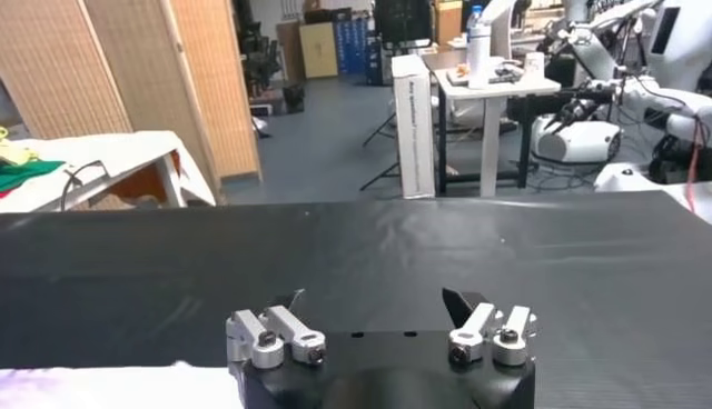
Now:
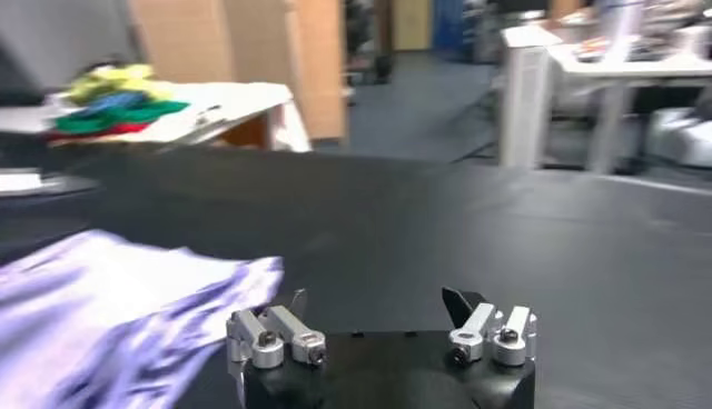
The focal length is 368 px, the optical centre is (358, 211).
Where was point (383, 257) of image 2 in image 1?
hidden
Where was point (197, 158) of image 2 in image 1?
[63, 226]
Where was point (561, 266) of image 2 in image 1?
[411, 297]
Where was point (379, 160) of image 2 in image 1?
[259, 206]
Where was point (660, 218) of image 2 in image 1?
[499, 235]
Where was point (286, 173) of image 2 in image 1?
[160, 233]
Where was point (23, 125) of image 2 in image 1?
out of view
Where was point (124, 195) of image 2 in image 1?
out of view
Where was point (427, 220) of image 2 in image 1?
[296, 267]
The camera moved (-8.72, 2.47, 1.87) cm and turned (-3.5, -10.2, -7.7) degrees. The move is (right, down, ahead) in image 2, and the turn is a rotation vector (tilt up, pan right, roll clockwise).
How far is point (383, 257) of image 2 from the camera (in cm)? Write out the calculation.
In image 1: hidden, so can't triangulate
Depth ≈ 39.8 cm
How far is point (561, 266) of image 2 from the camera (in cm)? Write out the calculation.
In image 1: (411, 297)
Lens distortion: small
Without the rotation = (411, 297) rotated by (3.5, 10.2, 7.7) degrees = (468, 287)
Parallax in x = 468 - 561 = -93 px
Pixels from centre = 468 - 358 = 110 px
Depth = (focal length * move right - pixels from centre * move ahead) / parallax = (368 * (-8.72) - 110 * 1.87) / (-93) = (-3208.96 - 205.7) / (-93) = -3414.66 / (-93) = 36.7 cm
